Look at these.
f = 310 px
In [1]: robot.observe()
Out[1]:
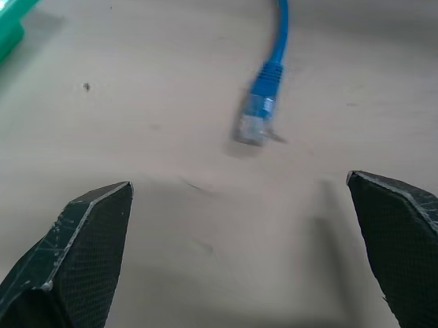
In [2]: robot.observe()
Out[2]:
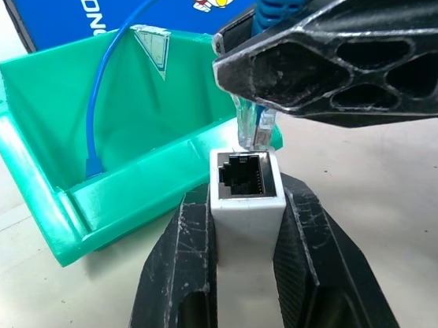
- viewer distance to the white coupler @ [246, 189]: 8.3 cm
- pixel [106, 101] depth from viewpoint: 25.2 cm
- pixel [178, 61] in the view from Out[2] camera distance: 20.5 cm
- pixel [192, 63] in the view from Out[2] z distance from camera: 19.2 cm
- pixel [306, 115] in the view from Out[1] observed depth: 12.2 cm
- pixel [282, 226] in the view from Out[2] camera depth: 7.5 cm
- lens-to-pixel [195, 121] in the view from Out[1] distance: 12.4 cm
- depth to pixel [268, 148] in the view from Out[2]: 8.5 cm
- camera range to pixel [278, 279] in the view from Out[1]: 9.6 cm
